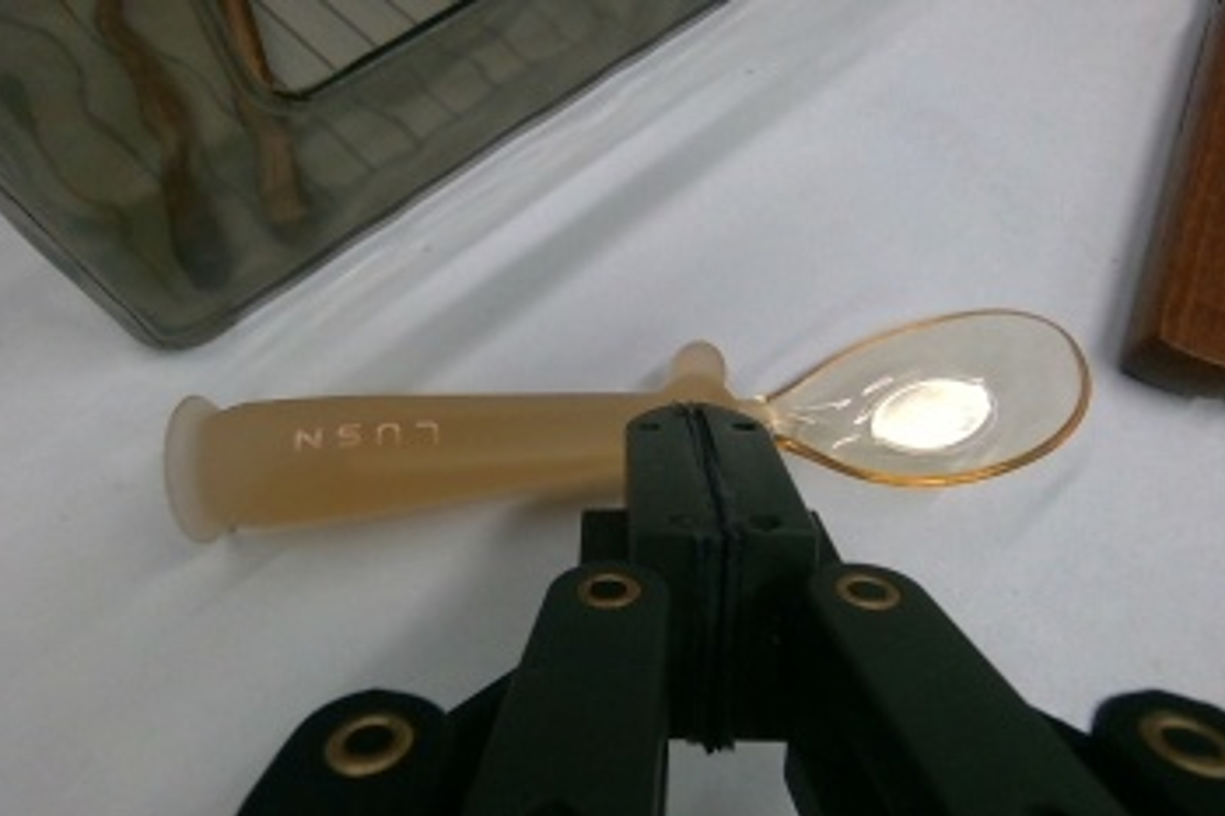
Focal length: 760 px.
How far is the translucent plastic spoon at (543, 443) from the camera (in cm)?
11.6
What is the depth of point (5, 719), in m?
0.102
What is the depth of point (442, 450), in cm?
10.8
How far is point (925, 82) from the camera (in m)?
0.156
